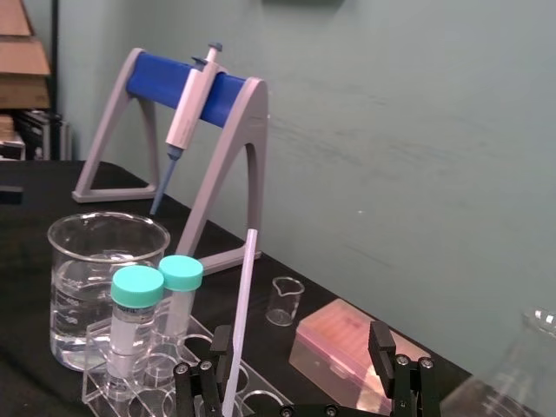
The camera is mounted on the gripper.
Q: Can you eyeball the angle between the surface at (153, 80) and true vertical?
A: 13°.
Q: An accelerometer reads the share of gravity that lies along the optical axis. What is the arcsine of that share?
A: 18°.
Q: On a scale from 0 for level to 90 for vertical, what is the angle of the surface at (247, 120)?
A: 89°.
